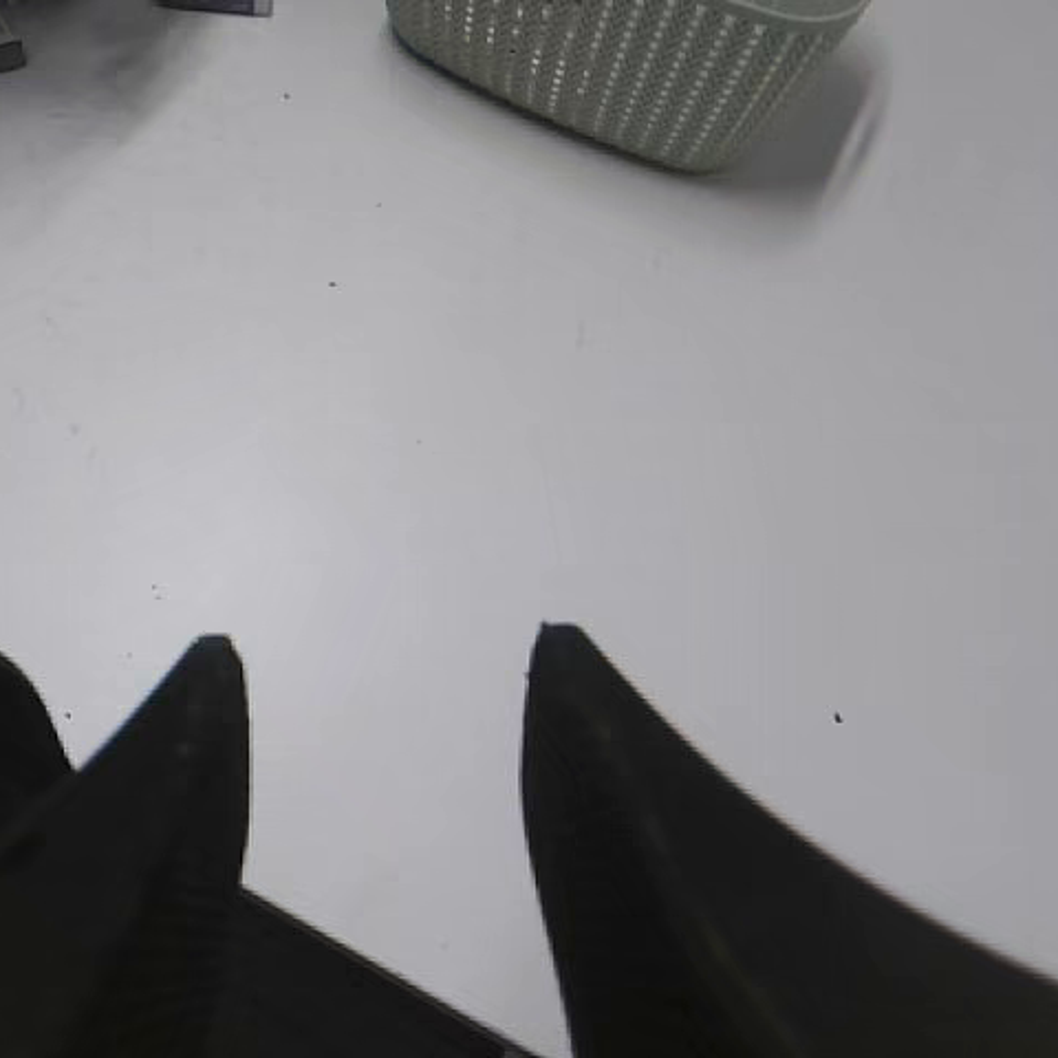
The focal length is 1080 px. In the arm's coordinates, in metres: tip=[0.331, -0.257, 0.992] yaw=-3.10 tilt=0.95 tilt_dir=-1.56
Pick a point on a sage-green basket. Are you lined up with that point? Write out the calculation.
Sage-green basket: pixel (642, 65)
Spot straight below the gripper: (343, 956)
Error right in the picture ≈ 0.111 m
Error up in the picture ≈ 0.315 m
Picture right, in the arm's axes = (cos(yaw), sin(yaw)) = (cos(-3.10), sin(-3.10)) = (-0.999, -0.042)
Picture up, in the arm's axes = (-sin(yaw), cos(yaw)) = (0.042, -0.999)
Move = error right * picture right + error up * picture up = 0.111 * (-0.999, -0.042) + 0.315 * (0.042, -0.999) = (-0.098, -0.319) m
Target = tip + move = (0.331, -0.257) + (-0.098, -0.319) = (0.233, -0.576) m
Length of the move = sqrt((-0.098)^2 + (-0.319)^2) = 0.334 m
Lined up (within 0.02 m)? 0.334 >= 0.02, so no
